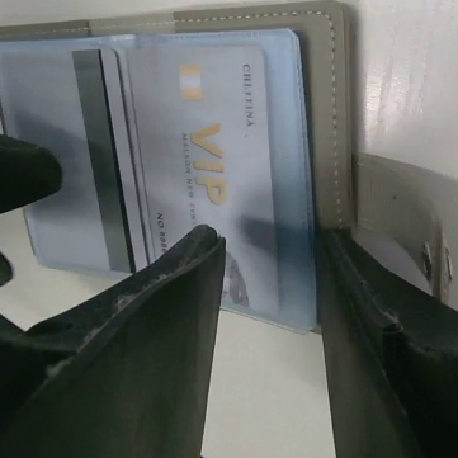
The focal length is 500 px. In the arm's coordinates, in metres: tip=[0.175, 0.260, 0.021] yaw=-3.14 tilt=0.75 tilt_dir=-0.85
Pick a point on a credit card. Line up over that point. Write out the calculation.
Credit card: at (198, 95)
Spot straight below the gripper: (277, 232)
Gap right in the image ≈ -0.030 m
Gap up in the image ≈ 0.039 m
Image right, in the arm's axes = (cos(yaw), sin(yaw)) = (cos(-3.14), sin(-3.14)) = (-1.000, -0.002)
Image up, in the arm's axes = (-sin(yaw), cos(yaw)) = (0.002, -1.000)
Move = gap right × image right + gap up × image up = -0.030 × (-1.000, -0.002) + 0.039 × (0.002, -1.000) = (0.030, -0.039) m
Target = tip + move = (0.175, 0.260) + (0.030, -0.039) = (0.205, 0.221) m
Distance to move = √(0.030² + (-0.039)²) = 0.049 m
Lined up before the move (within 0.02 m)? 0.049 ≥ 0.02, so no
